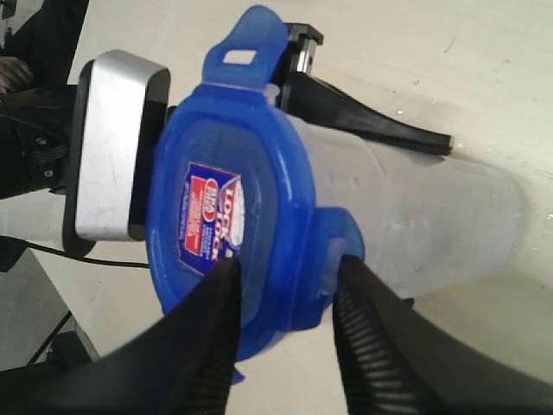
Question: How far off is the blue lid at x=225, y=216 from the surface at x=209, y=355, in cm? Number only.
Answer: 6

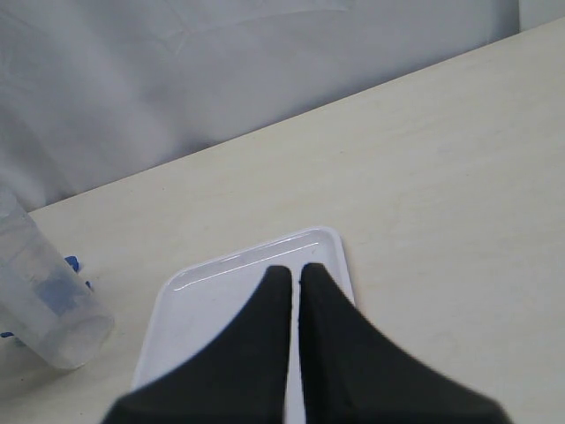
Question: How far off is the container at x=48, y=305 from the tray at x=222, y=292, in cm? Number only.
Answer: 15

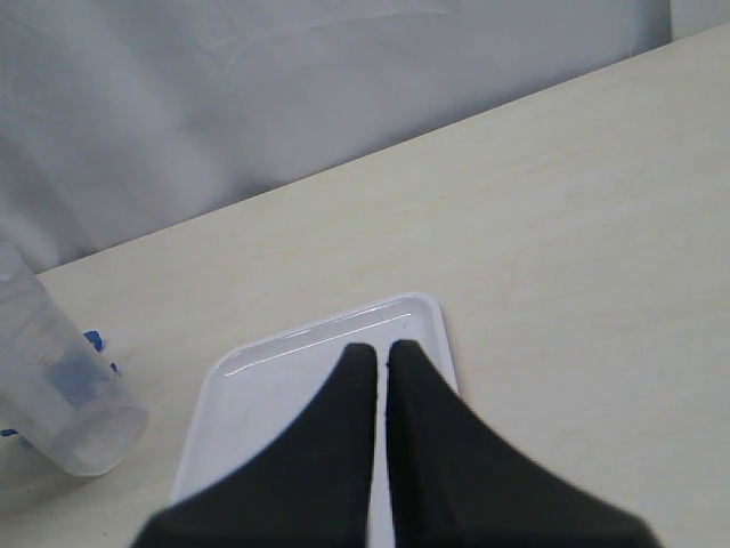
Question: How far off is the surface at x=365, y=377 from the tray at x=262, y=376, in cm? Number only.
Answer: 36

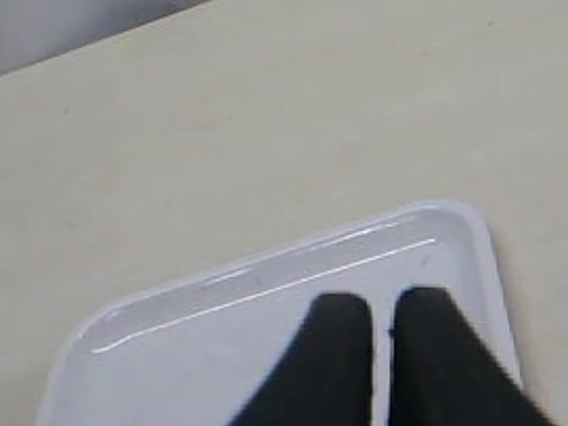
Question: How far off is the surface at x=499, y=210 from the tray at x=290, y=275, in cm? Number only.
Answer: 9

